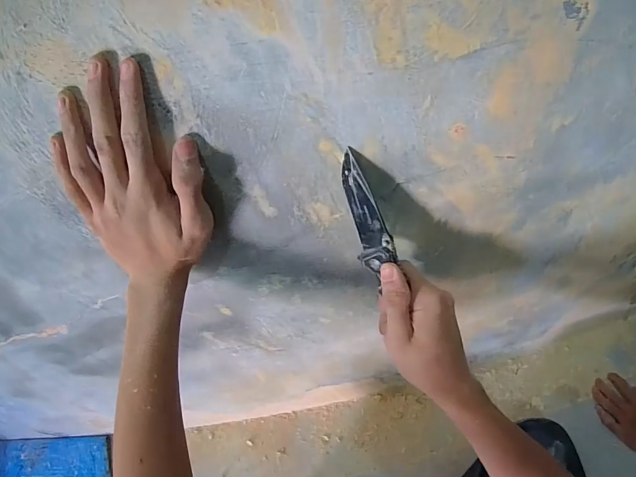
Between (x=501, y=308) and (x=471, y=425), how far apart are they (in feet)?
0.806

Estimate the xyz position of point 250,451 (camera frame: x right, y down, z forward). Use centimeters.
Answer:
(-14.7, 39.3, 63.7)

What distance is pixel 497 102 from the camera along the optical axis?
23.4 centimetres

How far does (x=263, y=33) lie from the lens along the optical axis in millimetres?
195

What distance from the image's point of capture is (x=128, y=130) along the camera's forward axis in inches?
8.29

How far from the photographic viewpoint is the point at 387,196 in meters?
0.298

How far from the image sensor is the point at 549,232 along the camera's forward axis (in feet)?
1.148

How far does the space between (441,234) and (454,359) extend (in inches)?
4.66

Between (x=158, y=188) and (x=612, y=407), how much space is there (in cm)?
75.4

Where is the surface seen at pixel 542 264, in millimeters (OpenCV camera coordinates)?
(267, 27, 398)

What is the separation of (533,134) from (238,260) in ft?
0.888

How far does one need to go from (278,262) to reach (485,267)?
0.224 m

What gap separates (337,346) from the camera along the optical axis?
0.488 m

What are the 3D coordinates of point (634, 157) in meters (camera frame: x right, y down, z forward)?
(0.296, -0.092, 0.269)

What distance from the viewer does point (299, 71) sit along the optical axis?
0.707 feet

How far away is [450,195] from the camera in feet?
0.986

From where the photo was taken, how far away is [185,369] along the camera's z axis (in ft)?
1.622
